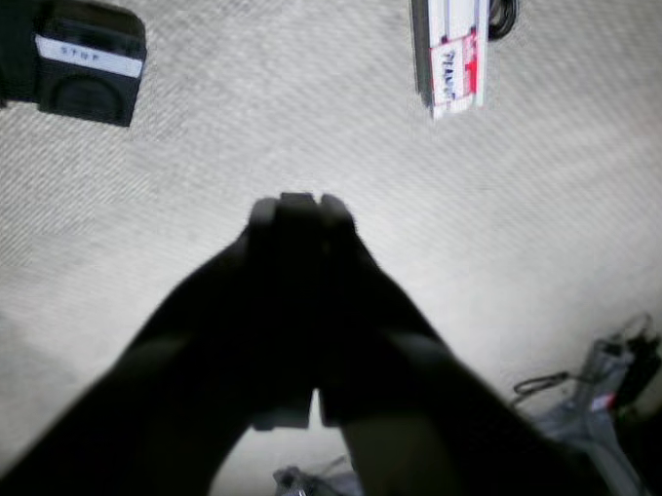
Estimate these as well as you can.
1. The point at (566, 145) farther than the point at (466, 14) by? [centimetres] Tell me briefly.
Something like 26.0cm.
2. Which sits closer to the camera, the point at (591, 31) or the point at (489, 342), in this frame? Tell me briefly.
The point at (591, 31).
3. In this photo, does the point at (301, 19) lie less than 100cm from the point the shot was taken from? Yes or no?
yes
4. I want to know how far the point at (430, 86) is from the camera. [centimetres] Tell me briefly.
Roughly 61.8cm.
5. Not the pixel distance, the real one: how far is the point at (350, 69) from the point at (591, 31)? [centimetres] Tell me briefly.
About 30.8cm apart.
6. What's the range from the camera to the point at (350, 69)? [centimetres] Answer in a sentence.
The camera is 61.6cm from the point at (350, 69).
